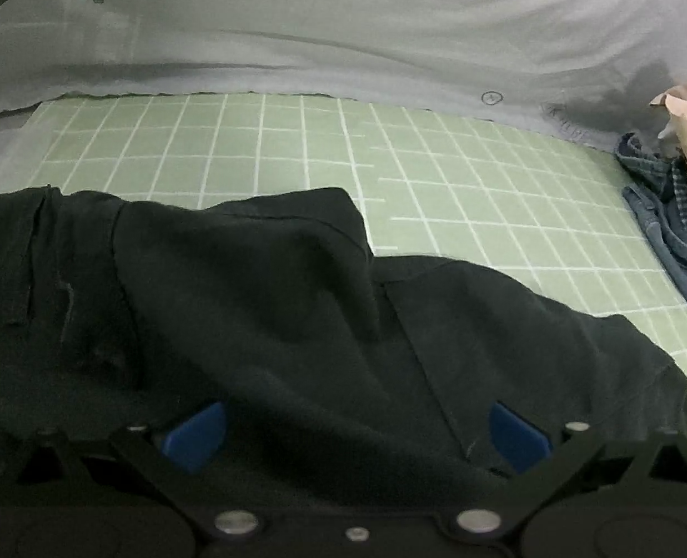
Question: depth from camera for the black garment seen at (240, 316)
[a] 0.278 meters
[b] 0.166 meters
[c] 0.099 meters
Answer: [b] 0.166 meters

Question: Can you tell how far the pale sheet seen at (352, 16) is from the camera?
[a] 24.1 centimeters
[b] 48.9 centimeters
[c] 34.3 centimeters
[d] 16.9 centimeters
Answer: [c] 34.3 centimeters

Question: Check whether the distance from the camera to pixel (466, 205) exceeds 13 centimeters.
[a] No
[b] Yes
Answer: [b] Yes

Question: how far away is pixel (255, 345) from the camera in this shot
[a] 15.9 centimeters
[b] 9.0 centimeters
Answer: [a] 15.9 centimeters

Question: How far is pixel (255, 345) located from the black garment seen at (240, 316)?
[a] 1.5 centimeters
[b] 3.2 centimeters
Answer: [a] 1.5 centimeters

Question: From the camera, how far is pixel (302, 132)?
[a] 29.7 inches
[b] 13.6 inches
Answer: [b] 13.6 inches

